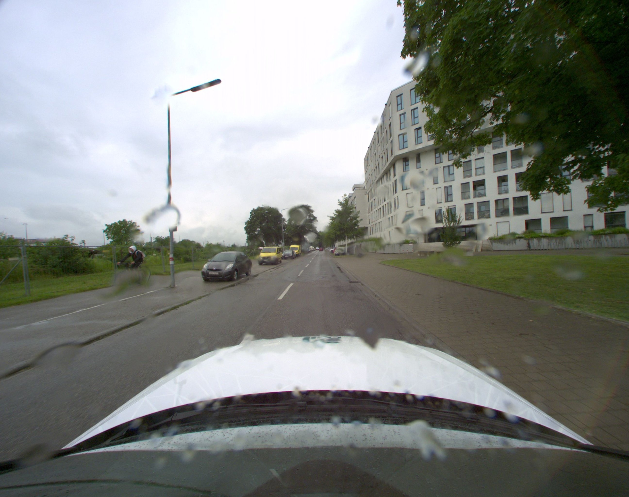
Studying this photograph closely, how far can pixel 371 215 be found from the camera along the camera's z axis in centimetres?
6007

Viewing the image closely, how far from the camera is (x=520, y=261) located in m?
12.7

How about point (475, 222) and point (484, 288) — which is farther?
point (475, 222)

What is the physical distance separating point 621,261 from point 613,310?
9471mm

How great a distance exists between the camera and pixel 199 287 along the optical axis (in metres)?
9.82

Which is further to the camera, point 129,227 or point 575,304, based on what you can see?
point 129,227

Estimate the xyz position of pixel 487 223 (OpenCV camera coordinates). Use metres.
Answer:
(22.25, -3.01, 31.00)

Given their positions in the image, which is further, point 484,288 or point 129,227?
point 129,227

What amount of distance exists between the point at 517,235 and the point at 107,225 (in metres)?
102

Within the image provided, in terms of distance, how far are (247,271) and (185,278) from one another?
3.41 meters

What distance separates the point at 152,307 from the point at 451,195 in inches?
1470

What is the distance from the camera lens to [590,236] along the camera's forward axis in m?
23.1

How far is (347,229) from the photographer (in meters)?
37.0

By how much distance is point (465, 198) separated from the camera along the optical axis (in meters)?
32.6

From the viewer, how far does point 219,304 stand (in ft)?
22.0

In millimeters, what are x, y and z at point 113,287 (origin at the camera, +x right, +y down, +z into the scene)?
(-8864, 1715, 10137)

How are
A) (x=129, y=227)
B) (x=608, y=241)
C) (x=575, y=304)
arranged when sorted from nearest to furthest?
(x=575, y=304)
(x=608, y=241)
(x=129, y=227)

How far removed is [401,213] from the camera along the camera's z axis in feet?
127

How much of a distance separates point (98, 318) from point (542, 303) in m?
9.92

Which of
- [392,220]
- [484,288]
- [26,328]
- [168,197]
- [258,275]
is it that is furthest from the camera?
[392,220]

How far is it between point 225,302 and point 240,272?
6.82m

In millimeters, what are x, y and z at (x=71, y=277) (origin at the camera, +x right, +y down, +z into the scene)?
(-15880, 1917, 15090)

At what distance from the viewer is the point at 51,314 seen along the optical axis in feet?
20.0
